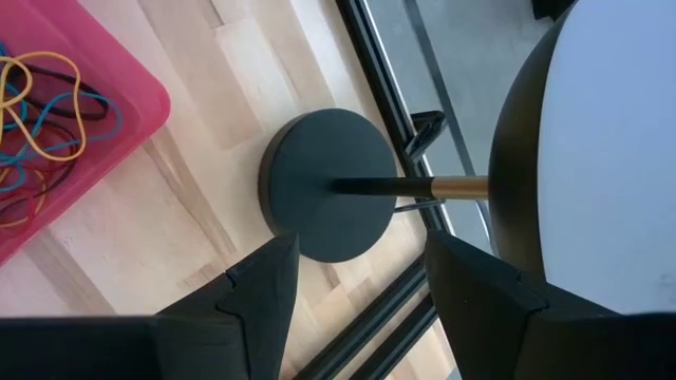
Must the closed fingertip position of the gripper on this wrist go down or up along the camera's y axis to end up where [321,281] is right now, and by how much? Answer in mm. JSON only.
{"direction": "down", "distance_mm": 79}

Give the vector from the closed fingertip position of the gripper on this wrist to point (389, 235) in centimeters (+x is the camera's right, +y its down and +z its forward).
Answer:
(5.0, 3.7, 30.0)

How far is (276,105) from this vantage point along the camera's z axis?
0.330m

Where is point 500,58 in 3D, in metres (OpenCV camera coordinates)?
(0.948, -0.763, 1.996)

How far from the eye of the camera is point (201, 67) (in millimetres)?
292

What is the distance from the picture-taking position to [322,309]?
1.189ft

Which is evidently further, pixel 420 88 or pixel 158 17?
pixel 420 88

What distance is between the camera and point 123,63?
236 mm

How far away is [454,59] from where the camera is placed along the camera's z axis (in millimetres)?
1774

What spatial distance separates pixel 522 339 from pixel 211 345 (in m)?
0.052

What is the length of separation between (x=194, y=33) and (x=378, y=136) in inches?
7.75

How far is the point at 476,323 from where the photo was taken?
7.5 centimetres

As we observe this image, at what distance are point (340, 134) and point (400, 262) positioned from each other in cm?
18.1

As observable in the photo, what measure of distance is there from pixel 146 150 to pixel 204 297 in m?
0.248

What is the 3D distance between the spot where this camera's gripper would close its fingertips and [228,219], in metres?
0.226

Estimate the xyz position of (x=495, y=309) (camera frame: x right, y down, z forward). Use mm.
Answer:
(32, 24, 68)

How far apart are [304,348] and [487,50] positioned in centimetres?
203.6

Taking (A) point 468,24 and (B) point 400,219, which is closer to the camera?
(B) point 400,219

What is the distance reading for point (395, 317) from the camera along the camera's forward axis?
410 millimetres

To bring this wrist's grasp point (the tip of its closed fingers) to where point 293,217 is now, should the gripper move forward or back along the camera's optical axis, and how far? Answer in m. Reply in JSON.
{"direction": "forward", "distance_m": 0.207}

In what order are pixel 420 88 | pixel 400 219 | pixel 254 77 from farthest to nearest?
1. pixel 420 88
2. pixel 400 219
3. pixel 254 77

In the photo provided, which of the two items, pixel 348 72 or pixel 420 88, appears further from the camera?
pixel 420 88

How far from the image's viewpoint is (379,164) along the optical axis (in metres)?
0.367

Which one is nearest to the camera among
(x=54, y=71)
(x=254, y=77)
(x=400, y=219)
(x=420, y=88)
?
(x=54, y=71)

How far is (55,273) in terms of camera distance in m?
0.240

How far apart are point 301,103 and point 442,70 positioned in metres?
1.573

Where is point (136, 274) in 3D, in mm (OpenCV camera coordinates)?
(-158, 68, 268)
